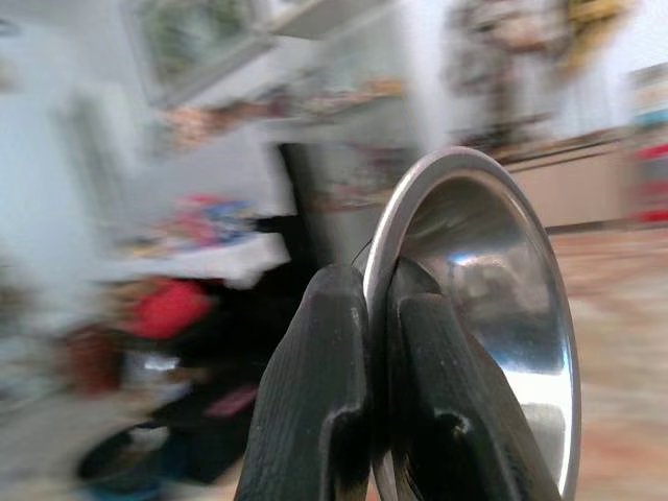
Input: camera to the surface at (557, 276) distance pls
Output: The depth is 15.8 centimeters.
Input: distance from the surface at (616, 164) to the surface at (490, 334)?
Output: They're about 89.6 centimeters apart.
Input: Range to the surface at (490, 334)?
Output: Maybe 16.4 centimeters.
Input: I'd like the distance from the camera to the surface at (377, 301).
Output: About 8.1 centimeters from the camera.
